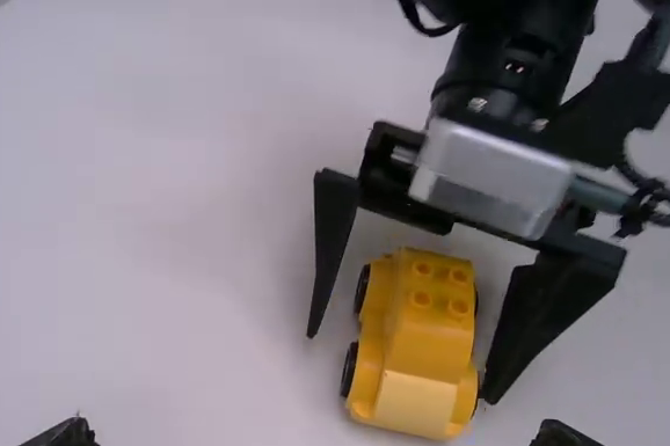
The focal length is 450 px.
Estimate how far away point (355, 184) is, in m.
0.192
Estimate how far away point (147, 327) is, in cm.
23.7
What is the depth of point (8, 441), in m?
0.201
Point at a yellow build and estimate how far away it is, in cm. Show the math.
Pixel: (408, 373)
Edge pixels: (402, 431), (433, 252)
Span in pixels = sqrt((433 - 402)**2 + (431 - 252)**2) = 182 px
Real span ~ 8.4 cm
Depth = focal length * real span / span in pixels = 450 * 8.4 / 182 = 20.8 cm
